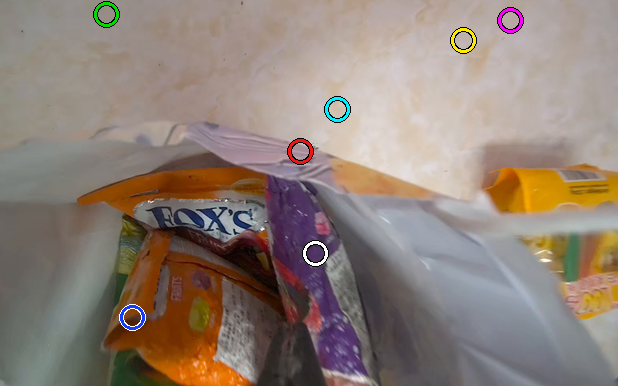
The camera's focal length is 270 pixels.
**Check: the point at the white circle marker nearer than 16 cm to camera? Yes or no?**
yes

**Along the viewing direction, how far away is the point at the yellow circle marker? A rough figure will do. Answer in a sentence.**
From the lens, the point at the yellow circle marker is about 36 cm away.

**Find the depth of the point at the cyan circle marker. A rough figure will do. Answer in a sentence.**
The photo places the point at the cyan circle marker at a depth of 33 cm.

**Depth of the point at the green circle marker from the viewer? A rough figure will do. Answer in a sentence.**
From the look of it, the point at the green circle marker is 29 cm from the camera.

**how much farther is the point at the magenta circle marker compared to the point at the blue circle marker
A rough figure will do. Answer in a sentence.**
In this image, the point at the magenta circle marker is behind the point at the blue circle marker by roughly 27 cm.

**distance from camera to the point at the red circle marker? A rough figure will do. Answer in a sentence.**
From the lens, the point at the red circle marker is about 7 cm away.

